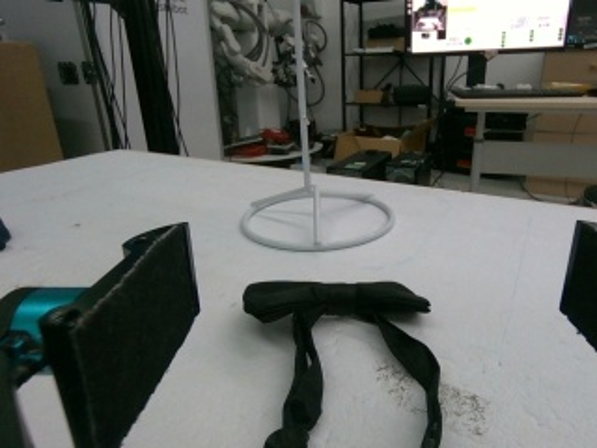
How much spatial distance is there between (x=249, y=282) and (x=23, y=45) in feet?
6.84

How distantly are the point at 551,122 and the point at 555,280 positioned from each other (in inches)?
89.81

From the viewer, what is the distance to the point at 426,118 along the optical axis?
116.72 inches

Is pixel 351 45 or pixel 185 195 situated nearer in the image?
pixel 185 195

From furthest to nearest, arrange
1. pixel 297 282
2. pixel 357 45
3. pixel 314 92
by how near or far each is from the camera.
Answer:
pixel 314 92 → pixel 357 45 → pixel 297 282

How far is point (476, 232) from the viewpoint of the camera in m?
0.32

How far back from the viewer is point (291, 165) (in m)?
2.94

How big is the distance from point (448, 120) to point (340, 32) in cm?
116.0

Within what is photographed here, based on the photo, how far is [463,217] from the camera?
35.6cm

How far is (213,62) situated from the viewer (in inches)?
100.64

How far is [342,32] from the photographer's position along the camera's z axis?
123.96 inches

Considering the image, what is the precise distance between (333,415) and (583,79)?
246.5cm

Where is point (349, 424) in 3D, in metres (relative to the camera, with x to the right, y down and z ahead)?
(0.021, 0.080, 0.160)

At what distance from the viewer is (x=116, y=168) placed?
603 millimetres

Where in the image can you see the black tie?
(336, 301)

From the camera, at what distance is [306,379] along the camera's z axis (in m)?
0.17

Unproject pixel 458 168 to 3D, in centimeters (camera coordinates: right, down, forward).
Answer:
(114.3, -39.5, 281.0)

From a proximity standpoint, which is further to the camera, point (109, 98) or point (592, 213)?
point (109, 98)
